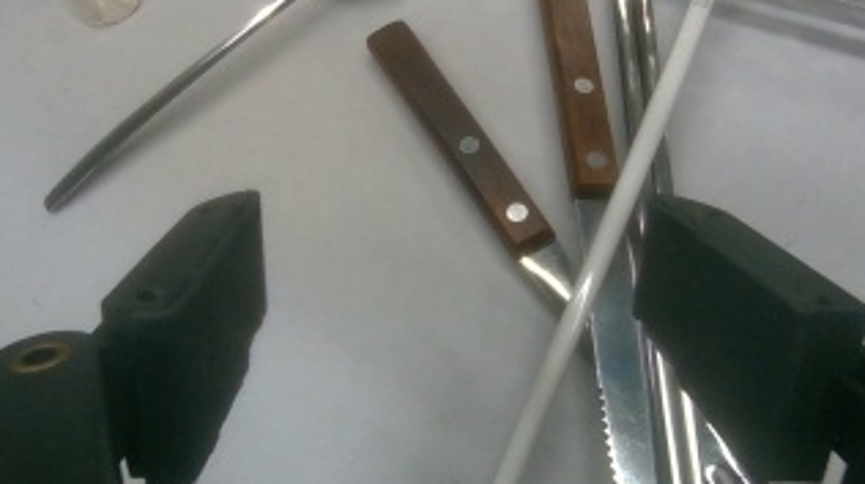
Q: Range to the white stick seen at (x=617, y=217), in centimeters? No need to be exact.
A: Around 16 centimeters
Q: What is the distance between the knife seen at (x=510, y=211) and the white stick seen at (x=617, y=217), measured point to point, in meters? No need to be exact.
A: Around 0.03 meters
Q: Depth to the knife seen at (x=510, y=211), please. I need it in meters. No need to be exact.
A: Around 0.17 meters
